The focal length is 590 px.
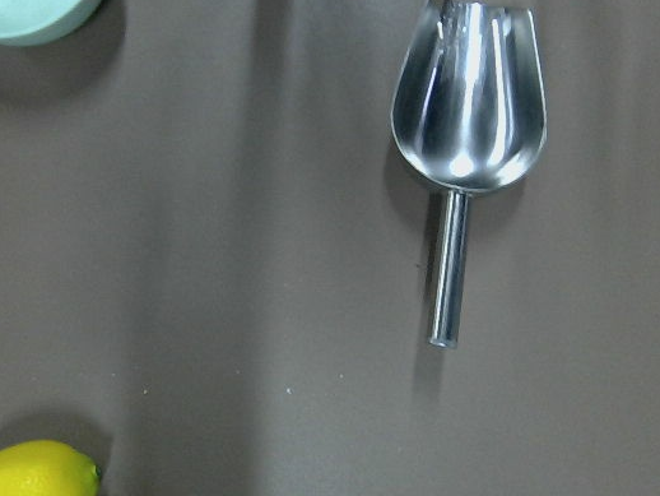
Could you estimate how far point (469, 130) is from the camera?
382mm

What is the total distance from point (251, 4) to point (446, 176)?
0.184 meters

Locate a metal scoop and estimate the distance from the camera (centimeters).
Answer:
(469,84), 38.8 centimeters

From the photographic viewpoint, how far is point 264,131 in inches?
16.01

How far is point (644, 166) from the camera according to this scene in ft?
1.337

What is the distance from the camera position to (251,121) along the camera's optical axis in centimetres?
40.7

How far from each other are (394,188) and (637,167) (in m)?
0.165

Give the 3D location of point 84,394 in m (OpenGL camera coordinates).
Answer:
(-0.166, -0.099, -0.392)

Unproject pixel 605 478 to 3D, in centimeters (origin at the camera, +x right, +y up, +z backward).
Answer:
(18.1, -15.1, -39.3)

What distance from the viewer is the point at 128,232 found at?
401 millimetres

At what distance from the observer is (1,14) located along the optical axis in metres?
0.400

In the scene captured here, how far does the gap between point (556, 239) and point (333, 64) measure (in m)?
0.193

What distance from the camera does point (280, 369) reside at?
1.297 ft

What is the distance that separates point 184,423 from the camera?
39.2 cm

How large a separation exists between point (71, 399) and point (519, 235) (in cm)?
32.2
